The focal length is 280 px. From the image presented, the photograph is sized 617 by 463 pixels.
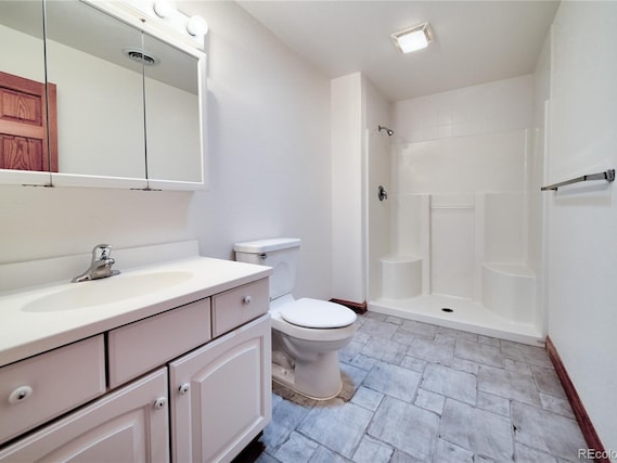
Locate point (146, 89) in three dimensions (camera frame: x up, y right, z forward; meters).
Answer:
(0.62, -0.71, 1.21)

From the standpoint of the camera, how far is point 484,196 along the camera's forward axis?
2.82 metres

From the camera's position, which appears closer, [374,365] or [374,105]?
[374,365]

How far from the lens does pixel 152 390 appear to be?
2.45 feet

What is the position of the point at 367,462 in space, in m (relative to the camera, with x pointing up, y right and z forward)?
(-0.93, 0.23, 1.13)

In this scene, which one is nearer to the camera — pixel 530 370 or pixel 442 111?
pixel 530 370

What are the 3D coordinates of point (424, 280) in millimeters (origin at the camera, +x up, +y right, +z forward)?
(-529, 1252, 3067)

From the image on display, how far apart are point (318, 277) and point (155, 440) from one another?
182cm

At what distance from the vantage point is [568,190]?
60.3 inches

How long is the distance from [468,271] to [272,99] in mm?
2512

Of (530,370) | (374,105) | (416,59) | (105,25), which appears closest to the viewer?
(105,25)

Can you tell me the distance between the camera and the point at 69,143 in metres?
0.97

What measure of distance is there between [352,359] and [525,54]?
2.67 m

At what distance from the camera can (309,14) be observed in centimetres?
175

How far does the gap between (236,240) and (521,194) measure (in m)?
2.67

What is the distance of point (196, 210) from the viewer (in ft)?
4.72

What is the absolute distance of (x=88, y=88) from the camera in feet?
3.36

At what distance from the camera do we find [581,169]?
135 centimetres

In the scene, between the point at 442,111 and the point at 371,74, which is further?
the point at 442,111

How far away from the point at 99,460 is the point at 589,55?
7.36 feet

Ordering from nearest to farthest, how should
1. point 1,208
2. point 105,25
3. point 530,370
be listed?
point 1,208, point 105,25, point 530,370

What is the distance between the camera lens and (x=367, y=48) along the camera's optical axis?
2.11 meters

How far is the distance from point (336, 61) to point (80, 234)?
7.17ft
